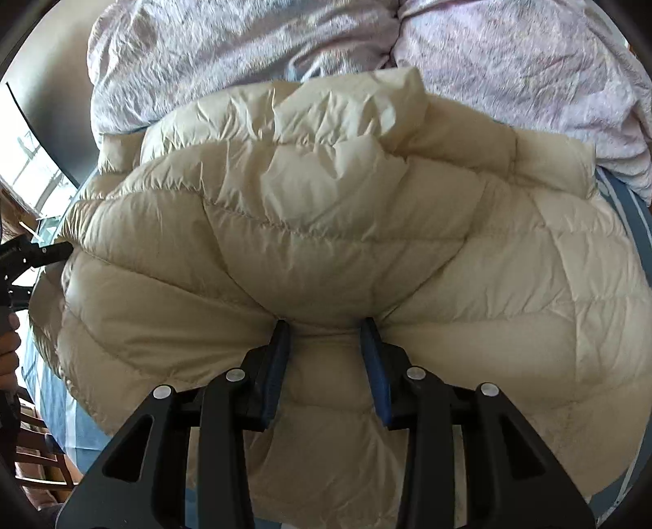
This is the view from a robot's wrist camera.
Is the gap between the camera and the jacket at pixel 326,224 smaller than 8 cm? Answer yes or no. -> No.
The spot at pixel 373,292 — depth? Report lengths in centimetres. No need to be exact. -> 11 cm.
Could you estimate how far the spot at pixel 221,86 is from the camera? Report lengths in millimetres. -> 266 mm.
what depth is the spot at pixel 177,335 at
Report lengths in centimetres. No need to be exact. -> 10 cm.
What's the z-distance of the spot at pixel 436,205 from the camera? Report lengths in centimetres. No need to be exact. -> 10 cm.
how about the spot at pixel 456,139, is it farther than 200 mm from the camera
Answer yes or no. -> No.
